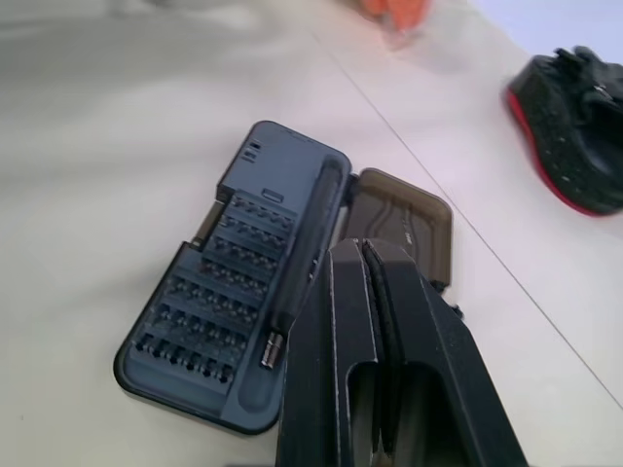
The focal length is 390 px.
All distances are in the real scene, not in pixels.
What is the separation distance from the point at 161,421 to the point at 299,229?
12.7 centimetres

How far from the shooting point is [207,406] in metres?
0.17

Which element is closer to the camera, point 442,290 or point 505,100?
point 442,290

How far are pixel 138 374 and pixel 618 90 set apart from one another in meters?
0.47

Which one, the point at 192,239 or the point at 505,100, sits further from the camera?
the point at 505,100

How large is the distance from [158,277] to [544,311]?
29.5cm

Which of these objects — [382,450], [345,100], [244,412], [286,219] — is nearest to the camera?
[382,450]

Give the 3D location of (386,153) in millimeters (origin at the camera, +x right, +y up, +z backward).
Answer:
(76, 75, -362)

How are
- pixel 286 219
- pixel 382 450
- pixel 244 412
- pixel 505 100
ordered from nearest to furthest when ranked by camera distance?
1. pixel 382 450
2. pixel 244 412
3. pixel 286 219
4. pixel 505 100

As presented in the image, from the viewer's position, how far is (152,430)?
0.561 feet

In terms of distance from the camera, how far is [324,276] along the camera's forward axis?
7.4cm

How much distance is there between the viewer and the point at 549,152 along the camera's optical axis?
0.40m

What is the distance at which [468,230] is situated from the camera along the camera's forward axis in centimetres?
33.5

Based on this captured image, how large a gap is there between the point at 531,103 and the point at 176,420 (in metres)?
0.47

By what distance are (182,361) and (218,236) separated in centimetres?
7.4

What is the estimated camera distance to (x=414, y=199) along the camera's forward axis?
305 mm

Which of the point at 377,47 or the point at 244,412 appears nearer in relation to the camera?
the point at 244,412

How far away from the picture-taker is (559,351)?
28.8 centimetres

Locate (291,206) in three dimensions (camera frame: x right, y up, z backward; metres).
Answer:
(-0.010, 0.017, -0.247)

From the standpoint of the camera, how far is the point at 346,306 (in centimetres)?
6.5

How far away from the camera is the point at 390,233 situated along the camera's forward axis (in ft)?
0.92

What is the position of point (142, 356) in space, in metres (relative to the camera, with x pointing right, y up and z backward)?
(-0.075, -0.057, -0.175)

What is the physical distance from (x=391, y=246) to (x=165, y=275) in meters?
0.15
